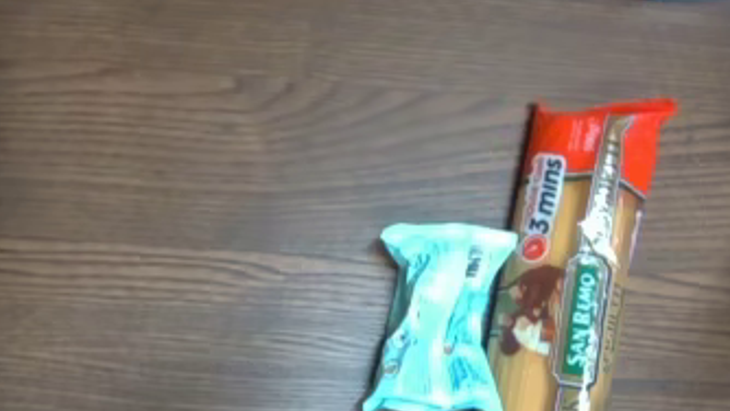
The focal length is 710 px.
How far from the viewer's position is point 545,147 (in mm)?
472

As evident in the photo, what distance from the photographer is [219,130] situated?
0.48 metres

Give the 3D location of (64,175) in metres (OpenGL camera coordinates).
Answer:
(-0.195, 0.018, -0.462)

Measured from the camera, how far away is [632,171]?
447 millimetres

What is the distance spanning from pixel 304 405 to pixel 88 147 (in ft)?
0.72

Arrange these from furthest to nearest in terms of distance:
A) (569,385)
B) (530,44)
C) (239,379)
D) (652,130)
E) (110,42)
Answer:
(530,44) > (110,42) > (652,130) > (239,379) > (569,385)

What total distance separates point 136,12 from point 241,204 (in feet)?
0.52

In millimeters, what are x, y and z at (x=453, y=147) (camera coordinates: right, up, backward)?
(60, 38, -495)

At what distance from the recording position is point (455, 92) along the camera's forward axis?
1.669ft

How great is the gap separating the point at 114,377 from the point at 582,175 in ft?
1.03

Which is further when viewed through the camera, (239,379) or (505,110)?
(505,110)

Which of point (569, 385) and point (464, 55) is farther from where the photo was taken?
point (464, 55)

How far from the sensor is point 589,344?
1.321ft

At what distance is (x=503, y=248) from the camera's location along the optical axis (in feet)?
1.47

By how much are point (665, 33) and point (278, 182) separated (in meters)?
0.31

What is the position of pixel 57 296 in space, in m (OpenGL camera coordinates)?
(-0.192, -0.057, -0.437)

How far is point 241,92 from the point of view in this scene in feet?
1.61

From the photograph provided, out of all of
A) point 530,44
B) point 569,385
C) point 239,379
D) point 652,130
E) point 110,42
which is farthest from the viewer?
point 530,44

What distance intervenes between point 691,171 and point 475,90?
16.3 cm

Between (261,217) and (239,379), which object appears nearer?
(239,379)

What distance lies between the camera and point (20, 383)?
41.8 cm

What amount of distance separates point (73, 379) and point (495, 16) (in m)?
0.38

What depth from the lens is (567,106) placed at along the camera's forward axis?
514 mm
